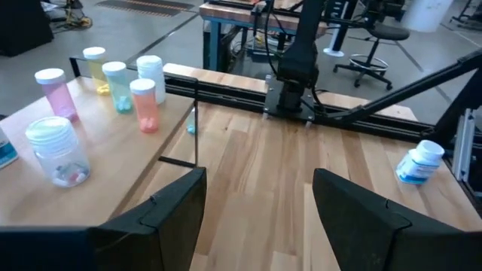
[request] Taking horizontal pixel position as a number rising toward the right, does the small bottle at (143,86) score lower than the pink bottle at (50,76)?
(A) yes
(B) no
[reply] B
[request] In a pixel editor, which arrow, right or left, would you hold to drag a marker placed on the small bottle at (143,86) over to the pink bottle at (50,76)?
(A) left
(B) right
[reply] A
